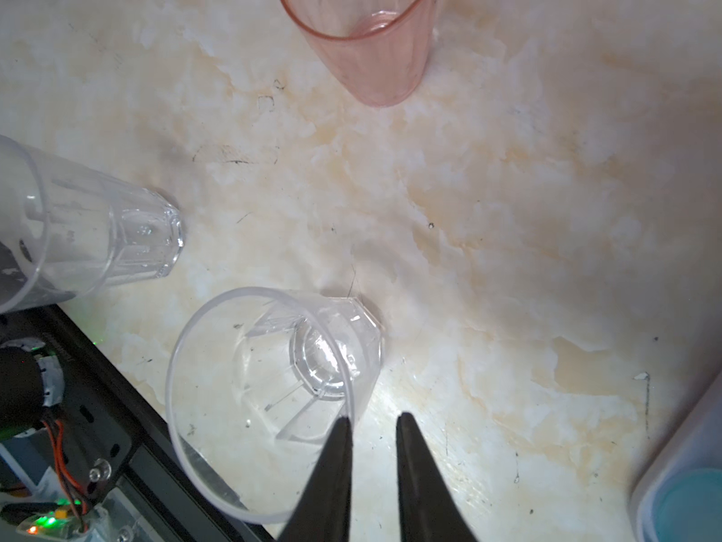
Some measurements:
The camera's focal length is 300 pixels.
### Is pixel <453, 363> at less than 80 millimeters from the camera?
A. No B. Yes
A.

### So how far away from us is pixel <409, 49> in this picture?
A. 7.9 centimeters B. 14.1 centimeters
B.

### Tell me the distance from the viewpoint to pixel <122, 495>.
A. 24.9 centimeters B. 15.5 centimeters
A.

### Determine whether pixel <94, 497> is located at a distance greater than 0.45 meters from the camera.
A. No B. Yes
A.

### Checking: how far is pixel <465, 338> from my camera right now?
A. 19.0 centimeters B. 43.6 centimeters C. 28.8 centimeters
A.

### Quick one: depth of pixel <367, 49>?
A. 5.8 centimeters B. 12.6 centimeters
B.

